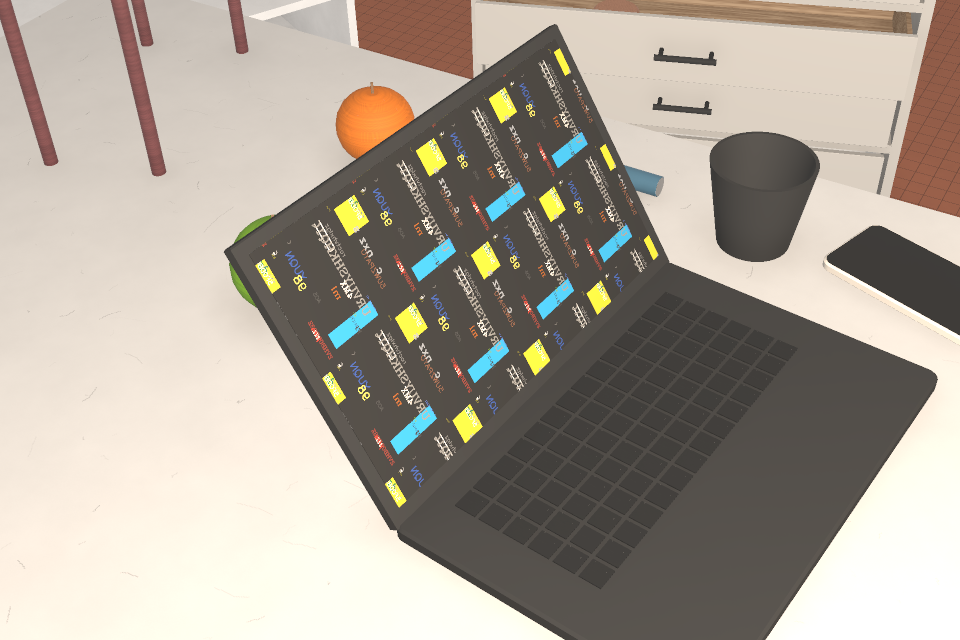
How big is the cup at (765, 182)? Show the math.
True size ≈ 10.5 cm
Endpoints: (765, 132), (765, 261)
Size in pixels = 261 − 132 = 129 px
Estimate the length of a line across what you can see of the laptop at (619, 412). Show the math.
True size ≈ 38.0 cm
Endpoints: (350, 164), (803, 582)
Size in pixels = √((803 − 350)² + (582 − 164)²) = 616 px
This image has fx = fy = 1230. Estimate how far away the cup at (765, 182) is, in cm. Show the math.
Depth = focal length × true size / size in pixels = 1230 × 10.5 / 129 = 100.1 cm
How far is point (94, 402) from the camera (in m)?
0.89
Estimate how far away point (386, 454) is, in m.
0.78
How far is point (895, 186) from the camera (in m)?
2.39
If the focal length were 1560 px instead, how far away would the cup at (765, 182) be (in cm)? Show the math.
Depth = focal length × true size / size in pixels = 1560 × 10.5 / 129 = 127.0 cm
